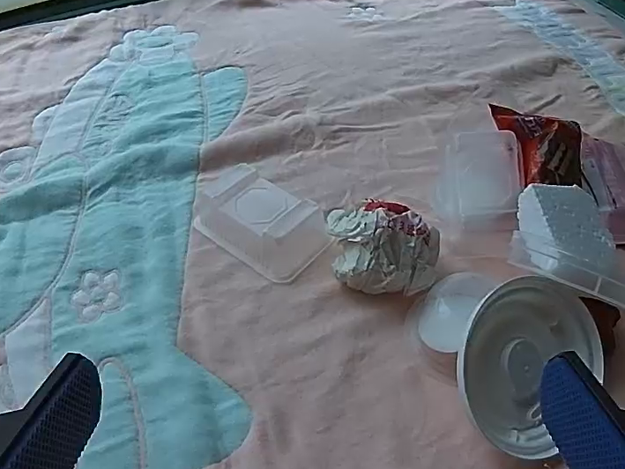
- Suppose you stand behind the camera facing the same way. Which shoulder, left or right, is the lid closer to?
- right
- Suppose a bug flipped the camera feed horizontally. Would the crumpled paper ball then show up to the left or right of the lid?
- right
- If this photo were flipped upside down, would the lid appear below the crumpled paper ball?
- no
